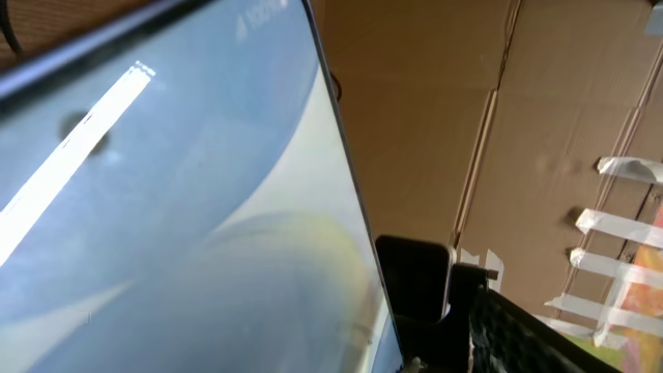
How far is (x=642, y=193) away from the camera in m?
0.78

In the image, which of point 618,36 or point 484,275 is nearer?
point 484,275

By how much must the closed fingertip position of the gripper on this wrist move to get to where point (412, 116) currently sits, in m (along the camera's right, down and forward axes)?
(0.207, -0.215, 0.769)

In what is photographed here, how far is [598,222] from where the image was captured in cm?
82.5

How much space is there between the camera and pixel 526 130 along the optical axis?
80.8cm

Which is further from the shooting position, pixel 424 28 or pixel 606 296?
pixel 606 296

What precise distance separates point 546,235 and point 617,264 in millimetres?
182

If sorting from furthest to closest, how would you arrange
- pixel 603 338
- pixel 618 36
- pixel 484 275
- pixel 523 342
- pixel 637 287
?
pixel 603 338 → pixel 637 287 → pixel 618 36 → pixel 484 275 → pixel 523 342

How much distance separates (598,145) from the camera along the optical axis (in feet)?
2.55

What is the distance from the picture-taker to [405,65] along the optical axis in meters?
0.83

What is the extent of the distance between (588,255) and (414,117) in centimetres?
56.7

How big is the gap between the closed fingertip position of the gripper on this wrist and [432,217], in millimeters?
874

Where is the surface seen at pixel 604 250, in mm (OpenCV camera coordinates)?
(685, 159, 839)

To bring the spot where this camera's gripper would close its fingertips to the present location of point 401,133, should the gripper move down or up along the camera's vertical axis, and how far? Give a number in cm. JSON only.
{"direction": "up", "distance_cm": 17.5}

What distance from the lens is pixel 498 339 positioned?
0.269 feet

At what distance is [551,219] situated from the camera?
850 mm

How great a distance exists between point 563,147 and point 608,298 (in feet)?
1.40

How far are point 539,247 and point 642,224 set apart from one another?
22.8cm

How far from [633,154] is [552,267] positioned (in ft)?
1.08

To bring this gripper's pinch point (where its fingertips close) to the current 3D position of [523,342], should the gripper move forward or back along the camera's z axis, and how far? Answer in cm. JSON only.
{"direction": "back", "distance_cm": 2.4}

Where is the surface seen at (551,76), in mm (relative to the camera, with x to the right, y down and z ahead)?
(501, -254, 762)

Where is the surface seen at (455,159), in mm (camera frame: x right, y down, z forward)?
(317, -73, 867)

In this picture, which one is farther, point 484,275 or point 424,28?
point 424,28

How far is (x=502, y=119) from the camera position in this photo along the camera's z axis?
2.671 feet

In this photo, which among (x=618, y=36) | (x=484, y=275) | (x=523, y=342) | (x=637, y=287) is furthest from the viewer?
(x=637, y=287)

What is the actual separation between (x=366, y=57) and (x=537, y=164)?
500 millimetres

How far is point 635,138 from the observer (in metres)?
0.76
